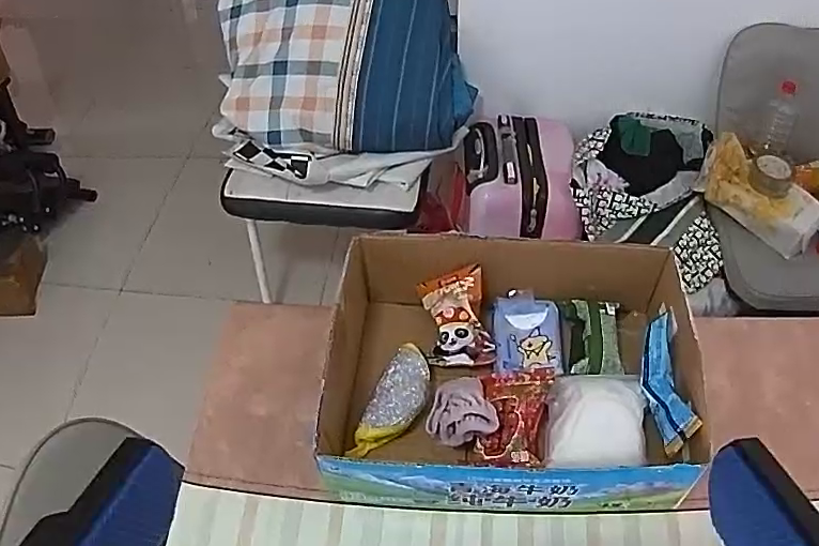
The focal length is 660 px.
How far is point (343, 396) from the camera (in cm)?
61.9
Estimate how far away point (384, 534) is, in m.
0.561
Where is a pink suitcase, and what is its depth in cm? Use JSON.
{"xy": [526, 177], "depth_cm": 125.7}
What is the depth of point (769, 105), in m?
1.249
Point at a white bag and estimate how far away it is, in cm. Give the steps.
Pixel: (596, 425)
Edge pixels: (547, 421), (643, 421)
Size in pixels = 643 - 547 = 96 px
Actual size: about 8.9 cm
Distance from the camera = focal length * actual size / size in pixels = 660 * 8.9 / 96 = 61.2 cm
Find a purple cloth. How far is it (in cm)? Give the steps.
Pixel: (459, 414)
Edge pixels: (442, 383), (471, 443)
Size in pixels = sqrt((471 - 442)^2 + (443 - 383)^2) = 67 px
Actual size: about 6.1 cm
Distance from the camera = focal length * actual size / size in pixels = 660 * 6.1 / 67 = 60.1 cm
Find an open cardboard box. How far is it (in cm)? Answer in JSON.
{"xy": [341, 369], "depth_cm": 61.1}
